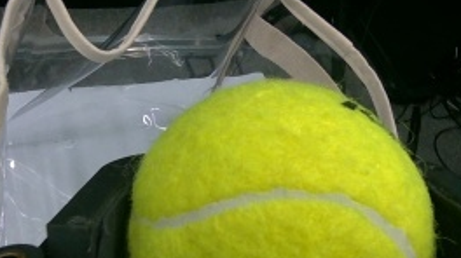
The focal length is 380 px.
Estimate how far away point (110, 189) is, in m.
0.080
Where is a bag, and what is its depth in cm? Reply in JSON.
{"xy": [86, 93], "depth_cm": 42.2}
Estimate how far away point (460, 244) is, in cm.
7.5
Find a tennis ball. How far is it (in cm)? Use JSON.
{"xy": [282, 224], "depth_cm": 6.0}
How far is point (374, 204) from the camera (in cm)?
6.2
